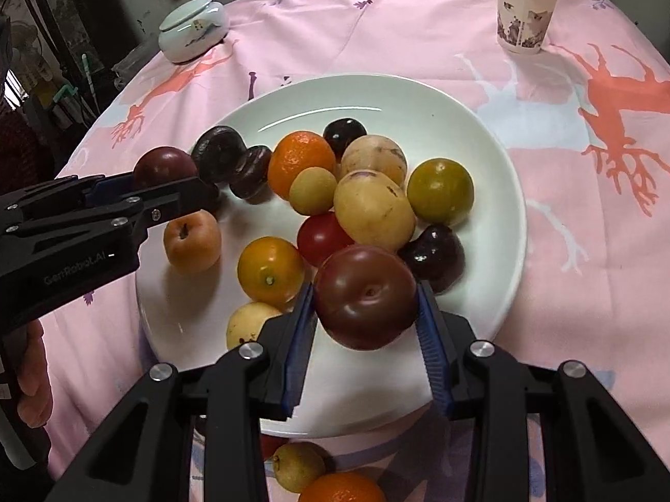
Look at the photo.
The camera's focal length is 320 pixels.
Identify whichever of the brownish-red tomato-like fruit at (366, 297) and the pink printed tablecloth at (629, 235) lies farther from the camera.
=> pink printed tablecloth
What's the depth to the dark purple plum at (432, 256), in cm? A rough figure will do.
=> 15
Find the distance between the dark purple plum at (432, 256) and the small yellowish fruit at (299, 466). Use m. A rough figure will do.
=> 0.12
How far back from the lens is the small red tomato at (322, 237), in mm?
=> 168
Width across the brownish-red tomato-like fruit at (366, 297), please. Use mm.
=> 36
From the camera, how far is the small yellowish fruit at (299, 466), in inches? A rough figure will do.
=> 4
